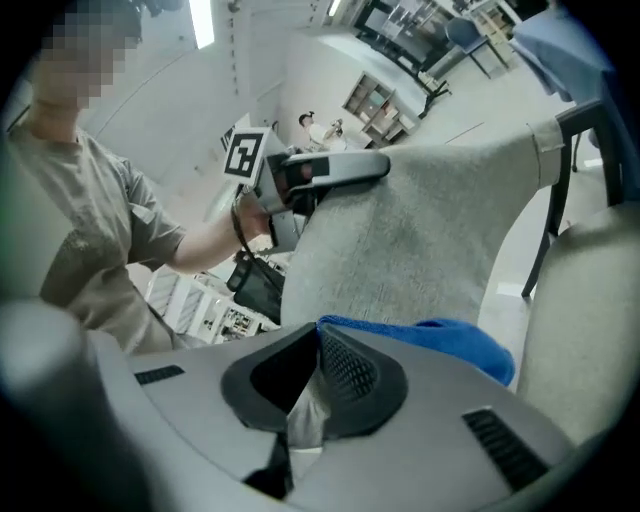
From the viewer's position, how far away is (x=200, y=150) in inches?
69.47

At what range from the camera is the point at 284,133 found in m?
3.884

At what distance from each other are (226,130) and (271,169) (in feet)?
10.061

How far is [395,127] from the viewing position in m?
2.246

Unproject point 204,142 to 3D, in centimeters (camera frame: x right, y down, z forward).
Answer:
(-183.5, -175.3, 174.7)

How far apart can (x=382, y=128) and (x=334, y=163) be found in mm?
3544

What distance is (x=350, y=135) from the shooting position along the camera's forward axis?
307.9 cm

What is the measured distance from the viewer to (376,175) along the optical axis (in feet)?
0.427

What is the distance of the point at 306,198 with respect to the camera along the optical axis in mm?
177

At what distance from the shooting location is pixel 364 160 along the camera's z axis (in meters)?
0.128

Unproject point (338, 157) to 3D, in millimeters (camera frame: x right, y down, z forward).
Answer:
(18, -92, 132)

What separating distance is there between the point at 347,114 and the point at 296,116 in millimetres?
1450

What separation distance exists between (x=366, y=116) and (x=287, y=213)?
365.6cm

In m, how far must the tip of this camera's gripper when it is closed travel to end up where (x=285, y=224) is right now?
0.130

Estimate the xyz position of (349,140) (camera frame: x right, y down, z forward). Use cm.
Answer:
(72.0, -270.8, 314.8)

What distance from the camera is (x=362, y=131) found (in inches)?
99.34

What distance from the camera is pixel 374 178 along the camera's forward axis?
0.134m

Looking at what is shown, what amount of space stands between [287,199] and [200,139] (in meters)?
2.928

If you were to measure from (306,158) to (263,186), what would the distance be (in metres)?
0.058
